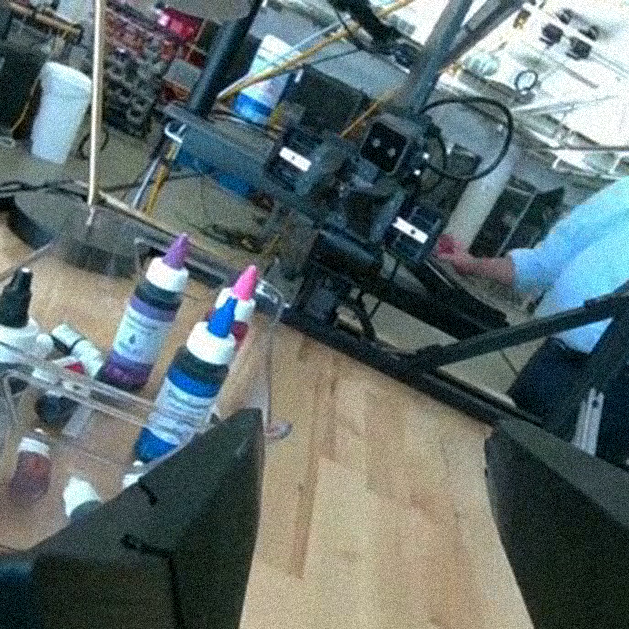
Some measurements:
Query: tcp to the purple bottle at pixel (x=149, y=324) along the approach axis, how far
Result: 31.3 centimetres.
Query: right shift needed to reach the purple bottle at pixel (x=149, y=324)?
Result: No.
